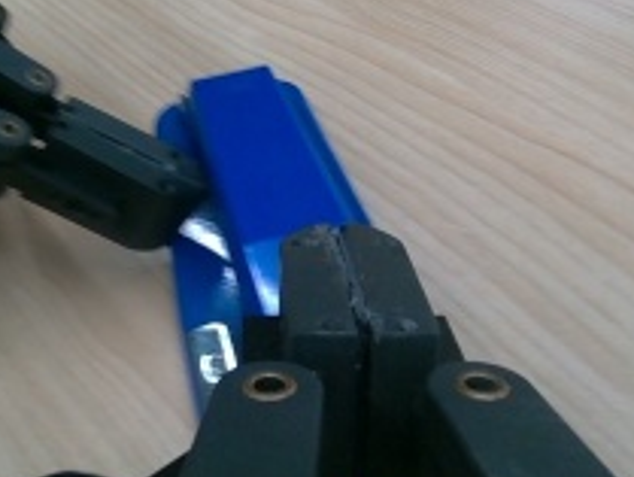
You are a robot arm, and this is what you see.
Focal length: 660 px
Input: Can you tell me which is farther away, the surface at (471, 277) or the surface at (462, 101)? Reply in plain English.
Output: Between the surface at (471, 277) and the surface at (462, 101), the greater distance from the camera belongs to the surface at (462, 101).
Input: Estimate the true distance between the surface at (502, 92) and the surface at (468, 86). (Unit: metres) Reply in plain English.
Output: The distance of the surface at (502, 92) from the surface at (468, 86) is about 0.011 metres.
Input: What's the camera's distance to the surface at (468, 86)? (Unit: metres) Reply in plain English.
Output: The surface at (468, 86) is at a depth of 0.224 metres.
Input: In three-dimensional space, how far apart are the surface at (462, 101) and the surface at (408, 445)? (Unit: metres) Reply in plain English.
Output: The 3D distance between the surface at (462, 101) and the surface at (408, 445) comes to 0.160 metres.
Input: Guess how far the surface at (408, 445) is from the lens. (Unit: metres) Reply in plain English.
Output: The distance from the camera to the surface at (408, 445) comes out to 0.080 metres.
